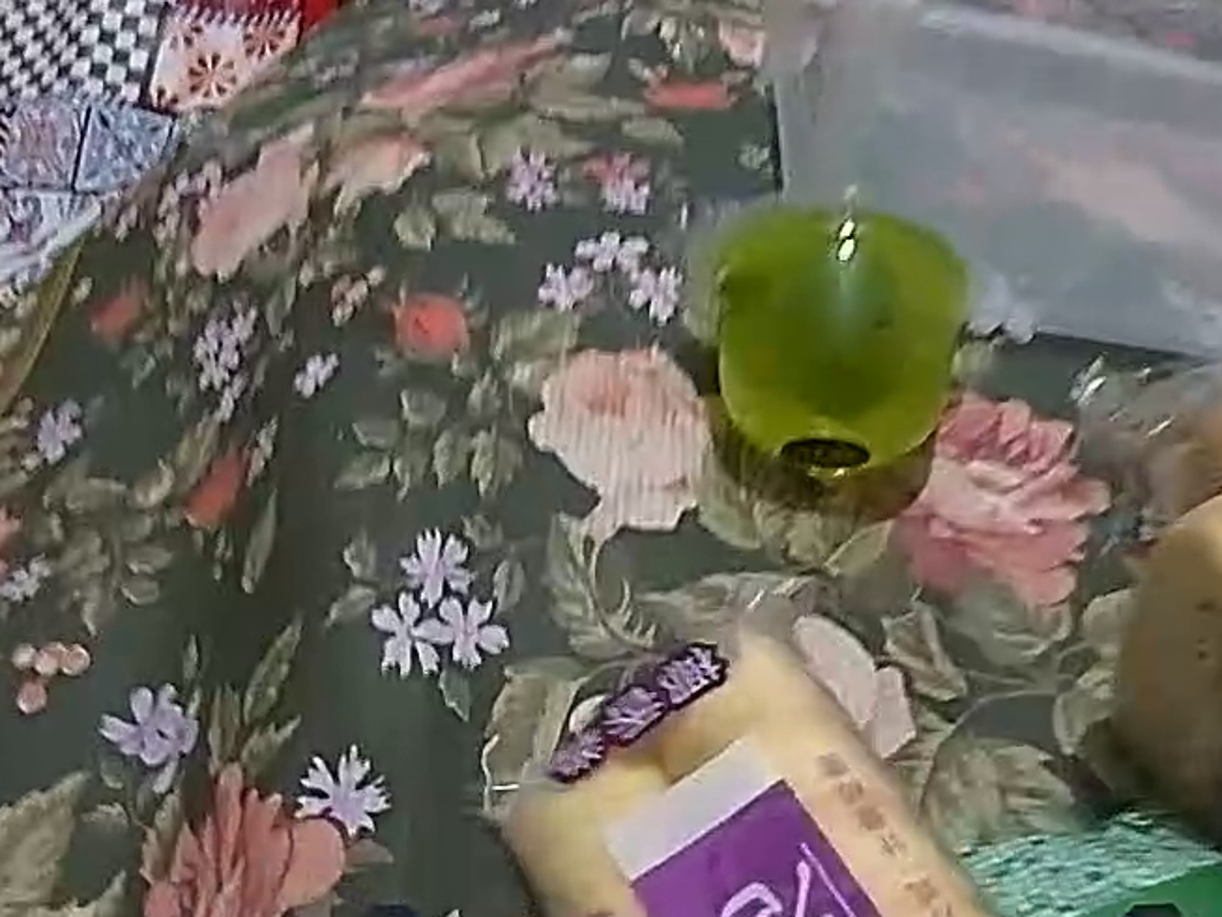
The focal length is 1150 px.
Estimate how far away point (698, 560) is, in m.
0.197
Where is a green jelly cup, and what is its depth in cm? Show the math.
Pixel: (833, 309)
Endpoints: (828, 480), (835, 206)
Span in the image = √((835 - 828)² + (480 - 206)²) = 274 px
Physical span ≈ 5.0 cm
Depth = focal length × physical span / span in the image = 1150 × 5.0 / 274 = 21.0 cm
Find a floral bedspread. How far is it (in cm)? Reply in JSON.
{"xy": [189, 639], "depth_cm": 20.9}
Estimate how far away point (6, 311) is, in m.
0.340
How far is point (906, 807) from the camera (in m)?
0.138
